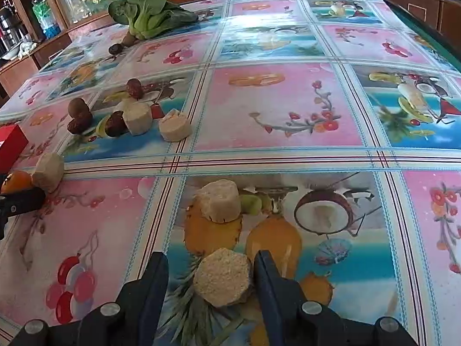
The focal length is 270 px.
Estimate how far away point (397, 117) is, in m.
0.16
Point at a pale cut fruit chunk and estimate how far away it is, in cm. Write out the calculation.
Location: (221, 276)
Edge pixels: (213, 306), (232, 251)
Apparent size = √((232 - 213)² + (306 - 251)²) = 58 px
Physical size ≈ 2.5 cm
Distance from the camera = focal length · physical size / apparent size = 270 · 2.5 / 58 = 11.6 cm
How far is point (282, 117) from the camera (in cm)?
18.8
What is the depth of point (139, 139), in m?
0.21
